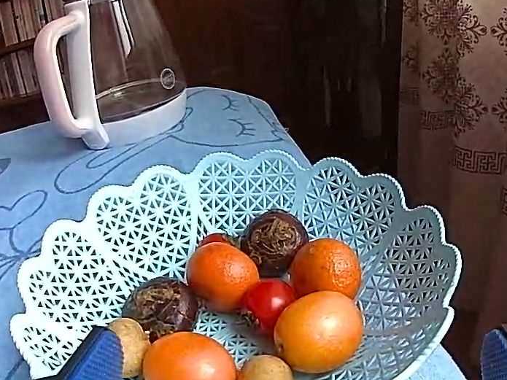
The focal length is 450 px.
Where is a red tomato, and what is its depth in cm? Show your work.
Position in the image: (272, 295)
Edges: (250, 324), (281, 280)
Span in the image = sqrt((281 - 250)^2 + (324 - 280)^2) = 54 px
Real span ≈ 2.7 cm
Distance from the camera = focal length * real span / span in the image = 450 * 2.7 / 54 = 22.5 cm
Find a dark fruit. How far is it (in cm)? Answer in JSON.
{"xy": [276, 235], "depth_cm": 26.1}
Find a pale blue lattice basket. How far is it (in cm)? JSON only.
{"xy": [138, 232], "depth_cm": 27.2}
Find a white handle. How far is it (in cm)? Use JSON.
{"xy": [82, 123], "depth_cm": 44.5}
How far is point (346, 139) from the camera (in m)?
1.391
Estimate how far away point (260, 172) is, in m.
0.300
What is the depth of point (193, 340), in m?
0.186
